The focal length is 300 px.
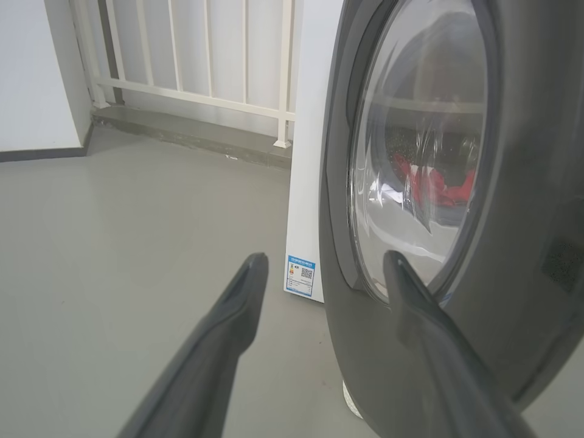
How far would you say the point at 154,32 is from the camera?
143.0 centimetres

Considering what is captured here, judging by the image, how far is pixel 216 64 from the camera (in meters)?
1.419

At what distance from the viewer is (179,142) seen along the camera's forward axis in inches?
62.38

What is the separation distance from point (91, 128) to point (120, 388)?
59.61 inches

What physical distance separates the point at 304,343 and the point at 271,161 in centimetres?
97.8

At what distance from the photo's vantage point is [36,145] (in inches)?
54.78

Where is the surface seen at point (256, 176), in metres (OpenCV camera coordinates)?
(-0.156, -0.187, 1.386)

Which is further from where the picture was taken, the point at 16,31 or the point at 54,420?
the point at 16,31

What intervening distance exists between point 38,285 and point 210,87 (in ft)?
3.571

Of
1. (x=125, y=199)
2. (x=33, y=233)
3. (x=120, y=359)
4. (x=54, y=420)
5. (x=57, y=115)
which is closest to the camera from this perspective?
(x=54, y=420)

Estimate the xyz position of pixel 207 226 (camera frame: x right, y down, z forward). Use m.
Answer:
(-0.276, 0.029, 1.020)

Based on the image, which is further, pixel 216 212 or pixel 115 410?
pixel 216 212

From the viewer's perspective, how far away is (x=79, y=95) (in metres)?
1.488

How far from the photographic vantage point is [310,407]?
538 millimetres

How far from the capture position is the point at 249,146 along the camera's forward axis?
145.8cm

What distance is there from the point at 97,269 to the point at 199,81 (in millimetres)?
1027

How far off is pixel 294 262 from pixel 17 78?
1412 millimetres

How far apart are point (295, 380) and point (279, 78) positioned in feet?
4.061

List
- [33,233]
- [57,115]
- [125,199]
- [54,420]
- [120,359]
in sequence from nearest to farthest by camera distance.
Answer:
[54,420] < [120,359] < [33,233] < [125,199] < [57,115]

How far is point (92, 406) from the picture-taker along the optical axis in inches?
20.63

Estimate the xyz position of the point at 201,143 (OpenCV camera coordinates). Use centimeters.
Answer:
(-44.5, -36.9, 154.7)

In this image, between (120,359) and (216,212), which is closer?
(120,359)

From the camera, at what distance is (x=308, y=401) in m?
0.548
